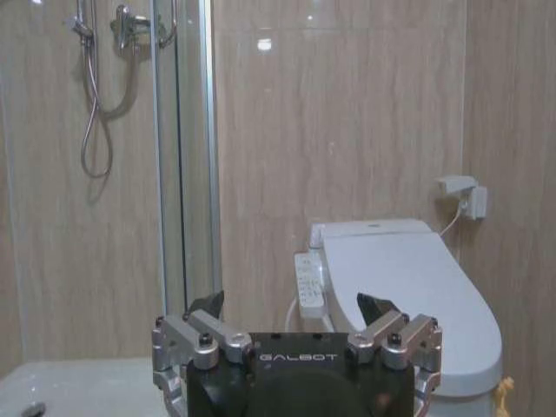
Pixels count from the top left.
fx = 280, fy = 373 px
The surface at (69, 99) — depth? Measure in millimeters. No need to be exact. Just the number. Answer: 1152
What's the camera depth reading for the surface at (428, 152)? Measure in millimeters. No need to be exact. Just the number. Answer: 1184
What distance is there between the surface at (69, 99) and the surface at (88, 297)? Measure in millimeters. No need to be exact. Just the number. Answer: 618
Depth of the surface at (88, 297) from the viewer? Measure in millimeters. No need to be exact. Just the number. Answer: 1175
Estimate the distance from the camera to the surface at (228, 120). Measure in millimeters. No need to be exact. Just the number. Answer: 1191
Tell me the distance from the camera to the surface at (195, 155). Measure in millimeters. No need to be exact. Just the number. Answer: 1036
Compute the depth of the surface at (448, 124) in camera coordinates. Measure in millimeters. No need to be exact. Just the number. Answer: 1177
